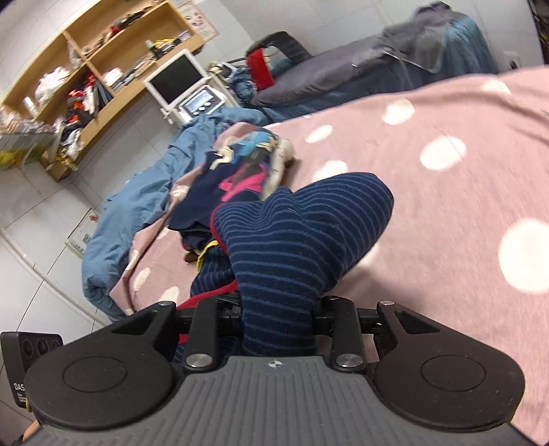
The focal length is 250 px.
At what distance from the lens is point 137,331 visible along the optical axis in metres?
0.07

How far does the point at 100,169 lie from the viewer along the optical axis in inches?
63.77

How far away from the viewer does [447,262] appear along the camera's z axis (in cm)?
19.7

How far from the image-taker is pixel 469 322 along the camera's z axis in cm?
14.7

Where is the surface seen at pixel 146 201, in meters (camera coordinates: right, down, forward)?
(-0.452, -0.077, 0.801)

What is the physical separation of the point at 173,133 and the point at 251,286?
204.8cm

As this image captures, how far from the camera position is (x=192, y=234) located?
1.526 feet

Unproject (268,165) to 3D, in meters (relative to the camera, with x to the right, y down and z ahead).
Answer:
(-0.017, -0.108, 0.466)

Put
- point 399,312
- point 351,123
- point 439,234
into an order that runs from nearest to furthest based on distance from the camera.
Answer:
point 399,312, point 439,234, point 351,123

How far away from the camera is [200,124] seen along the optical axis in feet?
3.44

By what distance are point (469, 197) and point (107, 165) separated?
2.13 meters

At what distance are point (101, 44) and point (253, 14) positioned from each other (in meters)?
1.60

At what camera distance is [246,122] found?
99.5cm

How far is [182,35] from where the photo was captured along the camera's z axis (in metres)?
1.42

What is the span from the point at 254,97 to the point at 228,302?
206.4 centimetres

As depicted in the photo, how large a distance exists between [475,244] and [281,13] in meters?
2.47

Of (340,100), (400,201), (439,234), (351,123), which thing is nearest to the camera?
(439,234)

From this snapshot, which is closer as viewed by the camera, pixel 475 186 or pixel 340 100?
pixel 475 186

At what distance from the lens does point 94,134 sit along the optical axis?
134.3cm

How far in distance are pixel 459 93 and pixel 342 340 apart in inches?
18.69

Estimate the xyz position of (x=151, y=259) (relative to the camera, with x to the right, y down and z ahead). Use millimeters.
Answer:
(-347, 97, 642)

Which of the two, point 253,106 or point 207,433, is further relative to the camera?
point 253,106

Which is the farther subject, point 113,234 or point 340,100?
point 340,100
